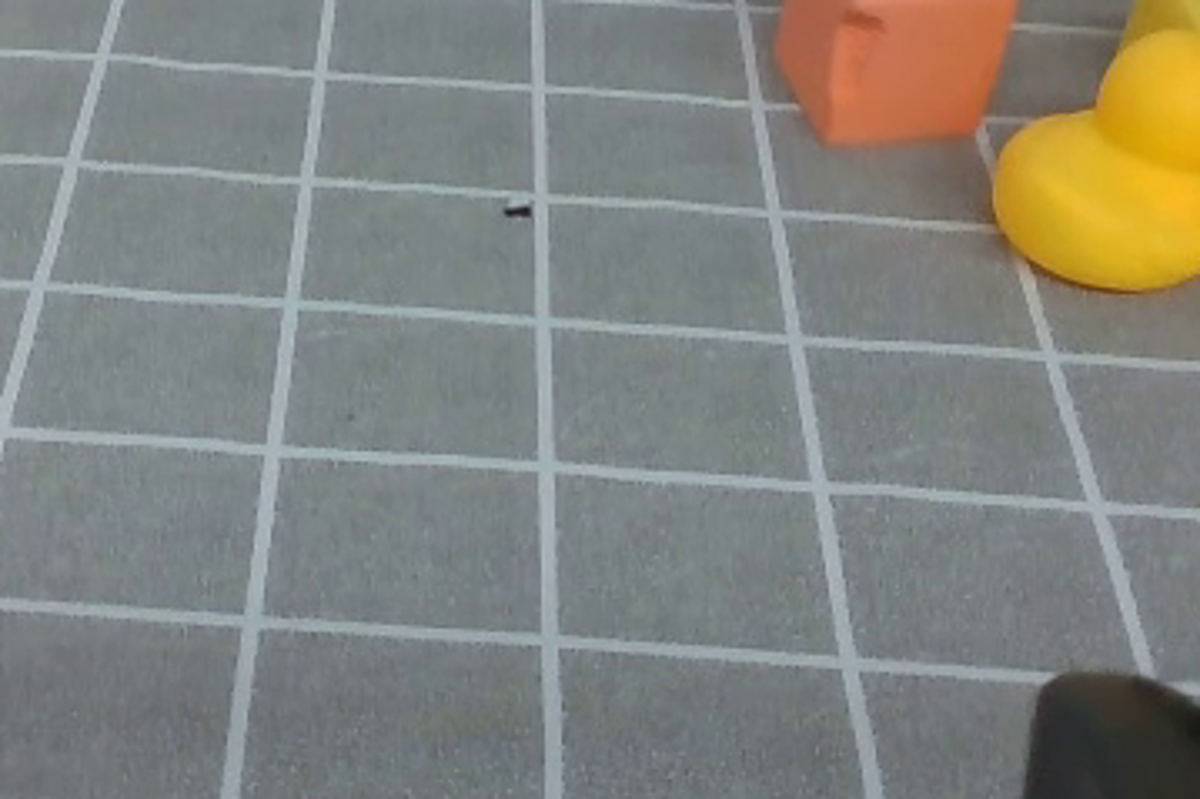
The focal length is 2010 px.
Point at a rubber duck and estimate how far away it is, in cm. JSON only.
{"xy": [1118, 198], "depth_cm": 43.2}
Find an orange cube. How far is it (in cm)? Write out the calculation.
Pixel: (894, 21)
Endpoints: (780, 26), (1011, 26)
Apparent span = 1011 - 780 = 231 px
Physical span ≈ 5.6 cm
Depth = focal length × physical span / apparent span = 2010 × 5.6 / 231 = 48.7 cm
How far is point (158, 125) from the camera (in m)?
0.474
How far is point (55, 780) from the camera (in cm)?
33.2
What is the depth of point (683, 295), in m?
0.437
